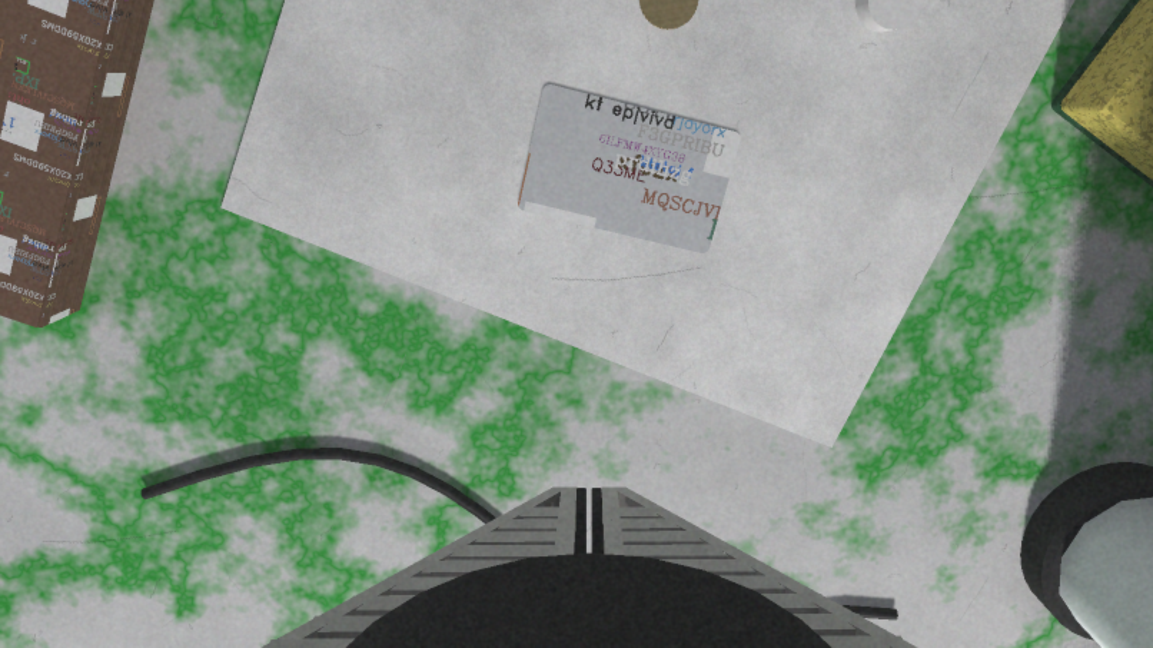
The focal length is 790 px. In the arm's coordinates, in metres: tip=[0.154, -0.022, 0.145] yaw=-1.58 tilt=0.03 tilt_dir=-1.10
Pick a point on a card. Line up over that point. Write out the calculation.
Card: at (627, 169)
Where the gripper would land: (577, 239)
Offset right in the picture ≈ 0.021 m
Offset up in the picture ≈ 0.031 m
Picture right, in the arm's axes = (cos(yaw), sin(yaw)) = (cos(-1.58), sin(-1.58)) = (-0.009, -1.000)
Picture up, in the arm's axes = (-sin(yaw), cos(yaw)) = (1.000, -0.009)
Move = offset right × picture right + offset up × picture up = 0.021 × (-0.009, -1.000) + 0.031 × (1.000, -0.009) = (0.031, -0.021) m
Goal = tip + move = (0.154, -0.022) + (0.031, -0.021) = (0.185, -0.043) m
Length of the move = √(0.031² + (-0.021)²) = 0.037 m
Already lined up (within 0.02 m)? 0.037 ≥ 0.02, so no
